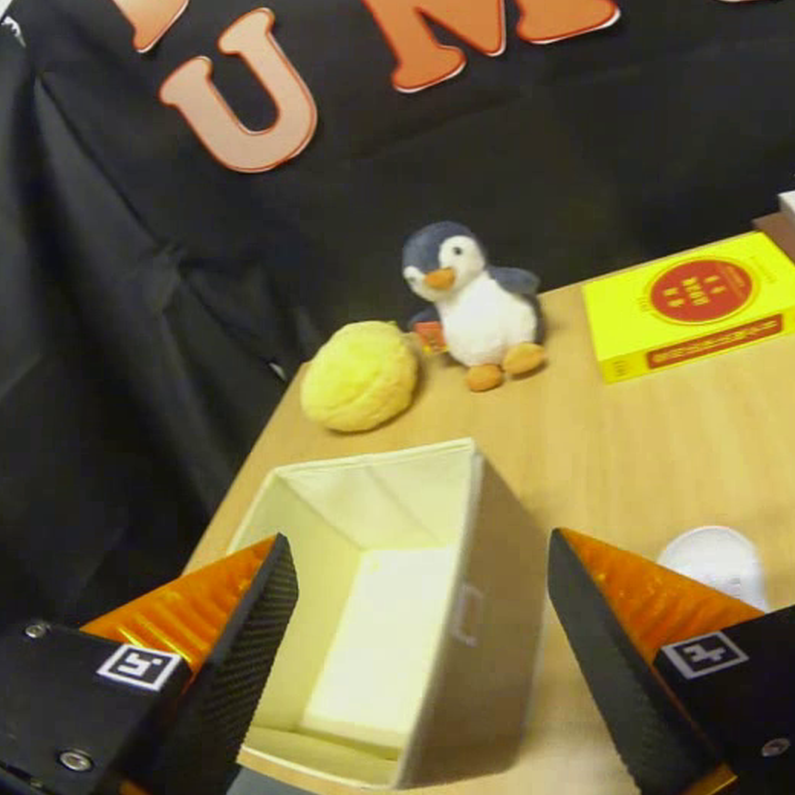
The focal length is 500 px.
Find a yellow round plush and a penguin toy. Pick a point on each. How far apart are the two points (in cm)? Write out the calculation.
Yellow round plush: pixel (360, 375), depth ≈ 61.9 cm
Penguin toy: pixel (477, 306), depth ≈ 59.6 cm
Gap in the image plane ≈ 17.3 cm
Depth gap = 61.9 - 59.6 = 2.3 cm
Distance = √(gap in the image plane² + depth gap²) = √(17.3² + 2.3²) = 17.5 cm
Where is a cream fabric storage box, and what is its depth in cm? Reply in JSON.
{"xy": [474, 603], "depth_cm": 23.9}
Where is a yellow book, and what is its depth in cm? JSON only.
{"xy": [702, 306], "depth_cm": 49.5}
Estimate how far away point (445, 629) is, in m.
0.205
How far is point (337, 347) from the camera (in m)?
0.644
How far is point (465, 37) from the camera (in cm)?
62.1
